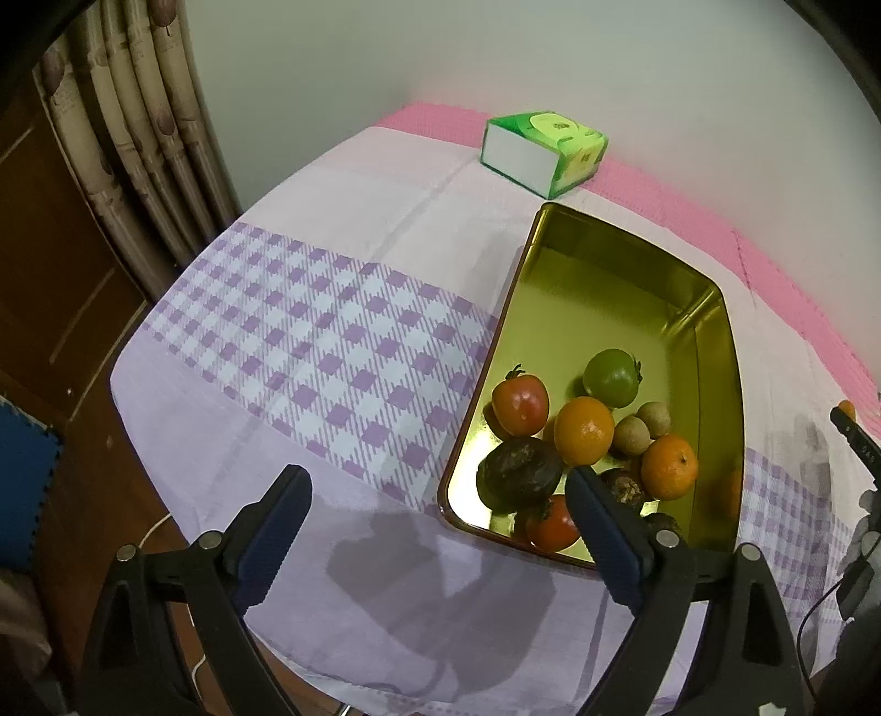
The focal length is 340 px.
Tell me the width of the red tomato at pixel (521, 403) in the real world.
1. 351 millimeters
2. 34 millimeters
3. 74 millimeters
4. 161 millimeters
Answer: 2.
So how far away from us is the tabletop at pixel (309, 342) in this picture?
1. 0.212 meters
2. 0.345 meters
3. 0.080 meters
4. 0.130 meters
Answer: 1.
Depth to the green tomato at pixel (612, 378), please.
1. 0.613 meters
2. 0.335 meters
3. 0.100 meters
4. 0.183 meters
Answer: 4.
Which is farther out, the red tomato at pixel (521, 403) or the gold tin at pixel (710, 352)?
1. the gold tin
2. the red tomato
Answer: 1.
